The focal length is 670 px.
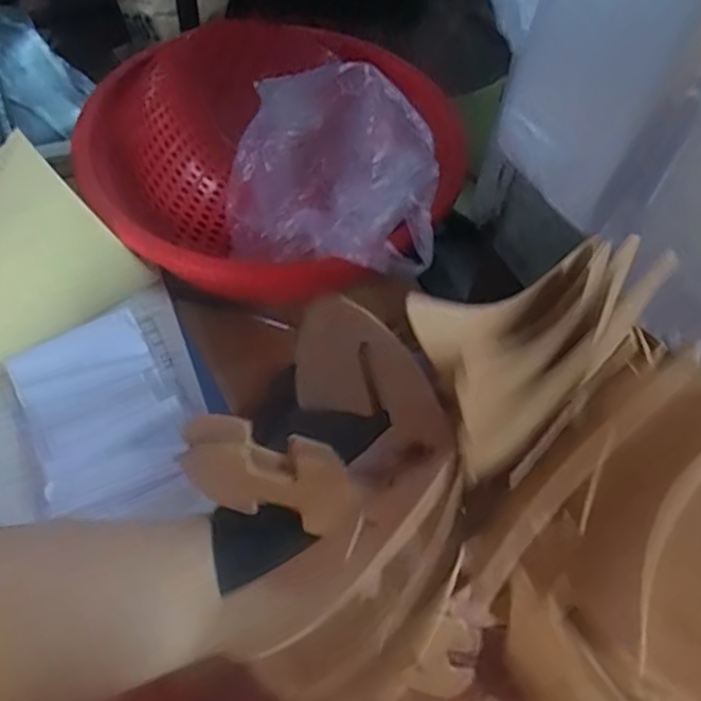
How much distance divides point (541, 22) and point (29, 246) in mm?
480

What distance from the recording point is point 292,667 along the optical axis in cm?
23.1

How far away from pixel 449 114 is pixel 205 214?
281mm

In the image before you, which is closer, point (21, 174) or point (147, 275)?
point (21, 174)

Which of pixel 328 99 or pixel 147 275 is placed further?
pixel 147 275

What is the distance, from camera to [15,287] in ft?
2.08

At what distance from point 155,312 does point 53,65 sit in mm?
968

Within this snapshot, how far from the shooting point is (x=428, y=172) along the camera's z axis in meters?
0.60

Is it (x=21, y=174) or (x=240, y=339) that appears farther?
(x=240, y=339)

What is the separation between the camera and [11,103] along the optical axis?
1.25m

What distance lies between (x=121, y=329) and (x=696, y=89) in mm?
490

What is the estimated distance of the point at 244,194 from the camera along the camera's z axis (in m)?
0.59

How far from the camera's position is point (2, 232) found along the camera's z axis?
0.61 meters

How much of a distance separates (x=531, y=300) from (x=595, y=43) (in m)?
0.17

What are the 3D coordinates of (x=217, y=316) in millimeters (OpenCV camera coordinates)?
(-145, -38, 736)

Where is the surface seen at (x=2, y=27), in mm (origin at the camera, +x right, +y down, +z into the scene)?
(-739, -687, 1429)

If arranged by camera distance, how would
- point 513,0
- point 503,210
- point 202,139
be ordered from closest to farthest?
point 513,0, point 503,210, point 202,139

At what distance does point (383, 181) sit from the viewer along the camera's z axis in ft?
1.92

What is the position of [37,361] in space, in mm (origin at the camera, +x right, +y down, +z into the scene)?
(-279, 10, 601)

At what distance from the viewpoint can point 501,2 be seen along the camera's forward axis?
0.43 meters

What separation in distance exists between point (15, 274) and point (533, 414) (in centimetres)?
56.4

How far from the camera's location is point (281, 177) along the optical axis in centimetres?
58.2

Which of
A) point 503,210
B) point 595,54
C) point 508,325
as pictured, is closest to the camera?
point 508,325
